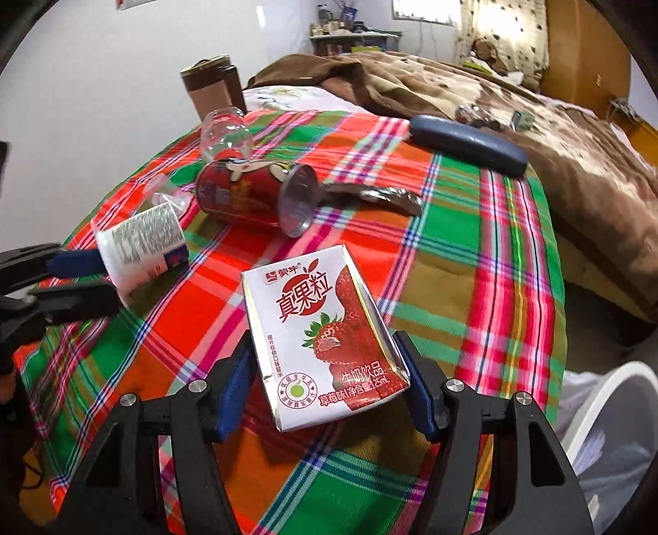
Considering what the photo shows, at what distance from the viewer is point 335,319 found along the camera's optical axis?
9.7 cm

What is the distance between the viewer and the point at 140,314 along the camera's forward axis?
0.487ft

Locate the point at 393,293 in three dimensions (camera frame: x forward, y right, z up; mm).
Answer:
(138, 40, -11)

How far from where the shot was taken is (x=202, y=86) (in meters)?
0.277

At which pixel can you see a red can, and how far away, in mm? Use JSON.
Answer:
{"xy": [255, 197], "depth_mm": 146}

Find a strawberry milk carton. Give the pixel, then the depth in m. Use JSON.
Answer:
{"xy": [324, 345], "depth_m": 0.091}

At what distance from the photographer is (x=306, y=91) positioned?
607mm

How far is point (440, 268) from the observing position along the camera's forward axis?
144mm

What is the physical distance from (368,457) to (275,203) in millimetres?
142

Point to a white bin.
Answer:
(608,416)

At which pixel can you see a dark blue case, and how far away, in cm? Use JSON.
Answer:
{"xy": [469, 144], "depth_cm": 21.2}

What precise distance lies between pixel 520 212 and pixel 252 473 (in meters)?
0.263

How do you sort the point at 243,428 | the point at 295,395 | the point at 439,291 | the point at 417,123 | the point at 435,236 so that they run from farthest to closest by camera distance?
1. the point at 417,123
2. the point at 435,236
3. the point at 439,291
4. the point at 243,428
5. the point at 295,395

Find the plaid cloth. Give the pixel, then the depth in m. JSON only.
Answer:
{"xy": [472, 255], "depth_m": 0.146}

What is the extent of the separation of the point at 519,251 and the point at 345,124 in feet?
0.849

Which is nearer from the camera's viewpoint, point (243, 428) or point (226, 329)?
point (243, 428)

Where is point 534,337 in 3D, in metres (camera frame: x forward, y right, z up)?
(0.105, 0.123, -0.037)

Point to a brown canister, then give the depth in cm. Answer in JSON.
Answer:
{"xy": [209, 88], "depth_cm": 28.4}

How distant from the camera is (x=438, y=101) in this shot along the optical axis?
1.706 ft

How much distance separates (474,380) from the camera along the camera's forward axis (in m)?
0.101

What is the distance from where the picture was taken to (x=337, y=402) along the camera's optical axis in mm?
78

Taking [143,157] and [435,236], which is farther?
[143,157]
